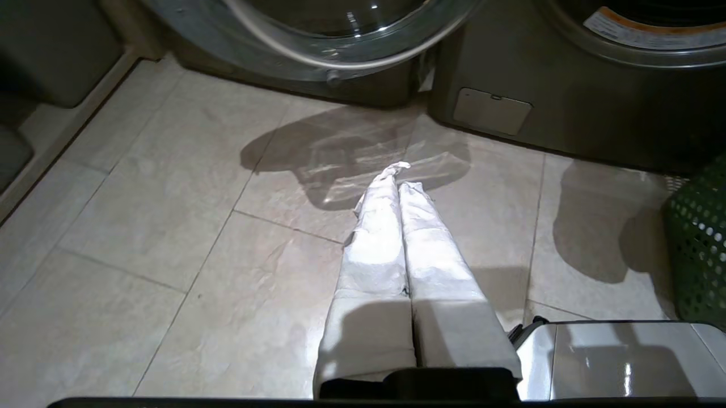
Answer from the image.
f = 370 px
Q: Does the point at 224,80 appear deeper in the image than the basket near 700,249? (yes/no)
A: Yes
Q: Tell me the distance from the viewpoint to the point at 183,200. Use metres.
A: Approximately 0.868m
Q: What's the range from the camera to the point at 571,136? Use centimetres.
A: Approximately 84.4cm
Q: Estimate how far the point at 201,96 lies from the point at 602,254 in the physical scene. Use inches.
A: Approximately 41.9in
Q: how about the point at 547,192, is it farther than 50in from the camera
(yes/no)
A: No
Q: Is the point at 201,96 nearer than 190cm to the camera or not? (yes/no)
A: Yes
